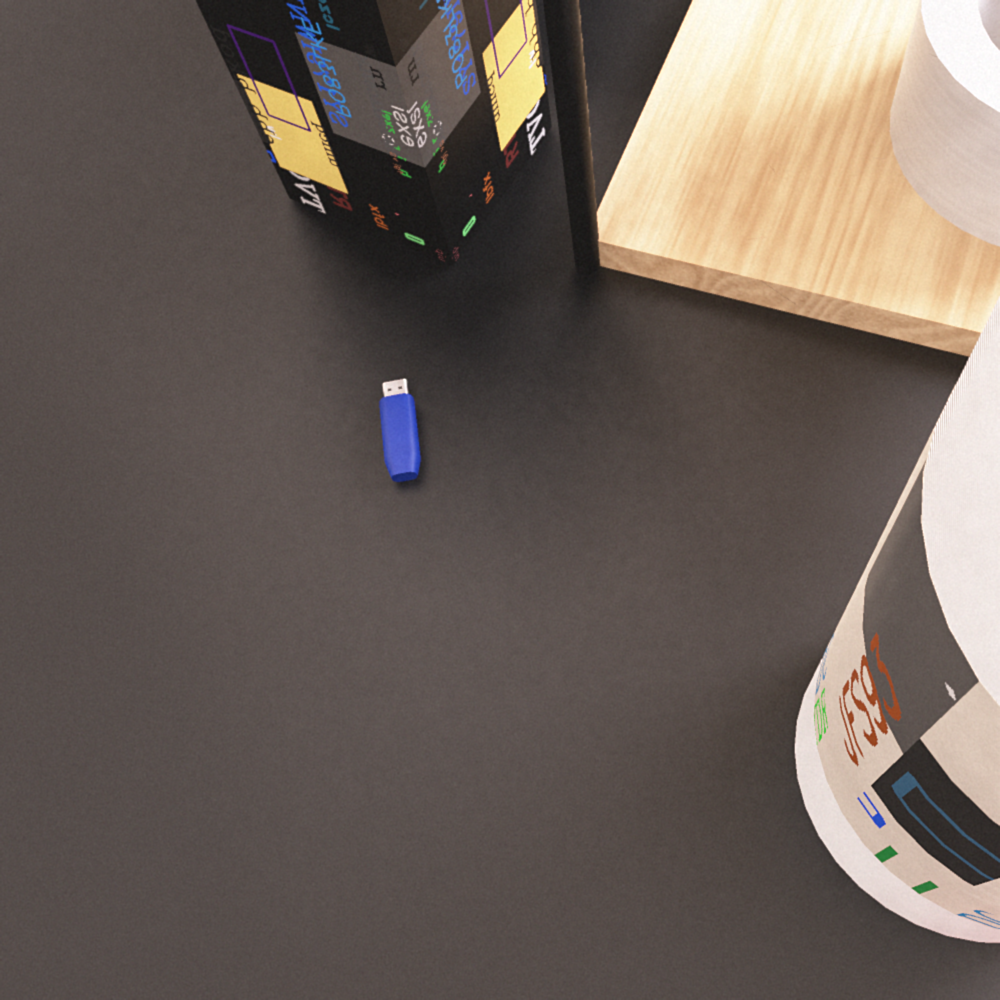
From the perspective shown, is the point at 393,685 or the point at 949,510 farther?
the point at 393,685

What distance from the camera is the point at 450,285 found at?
0.365 metres

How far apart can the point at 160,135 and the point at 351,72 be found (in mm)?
148

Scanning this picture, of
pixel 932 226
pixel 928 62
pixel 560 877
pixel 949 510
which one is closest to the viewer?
pixel 949 510

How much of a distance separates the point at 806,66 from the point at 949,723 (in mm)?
286

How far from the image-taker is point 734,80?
0.368 m

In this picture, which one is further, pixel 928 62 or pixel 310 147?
pixel 310 147

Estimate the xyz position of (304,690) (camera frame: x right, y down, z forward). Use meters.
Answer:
(-0.058, 0.056, 0.310)

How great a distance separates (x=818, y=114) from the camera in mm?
357

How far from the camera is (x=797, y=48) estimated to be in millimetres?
370

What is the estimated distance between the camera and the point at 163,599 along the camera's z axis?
1.081ft

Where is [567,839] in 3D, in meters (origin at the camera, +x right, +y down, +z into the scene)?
(0.018, 0.092, 0.282)

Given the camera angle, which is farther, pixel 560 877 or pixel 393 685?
pixel 393 685

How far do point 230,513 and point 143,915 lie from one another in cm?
12.2

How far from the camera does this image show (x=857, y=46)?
0.367 meters

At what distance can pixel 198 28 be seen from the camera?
438 millimetres

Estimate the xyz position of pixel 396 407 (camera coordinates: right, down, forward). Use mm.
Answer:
(-33, -30, 338)

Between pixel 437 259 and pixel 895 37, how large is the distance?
178 mm

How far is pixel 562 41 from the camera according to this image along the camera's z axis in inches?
10.65

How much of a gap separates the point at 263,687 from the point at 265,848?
0.046 m

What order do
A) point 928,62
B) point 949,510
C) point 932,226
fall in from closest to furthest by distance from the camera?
point 949,510, point 928,62, point 932,226

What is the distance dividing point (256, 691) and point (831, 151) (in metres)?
0.255

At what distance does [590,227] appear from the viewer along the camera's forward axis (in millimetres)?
338
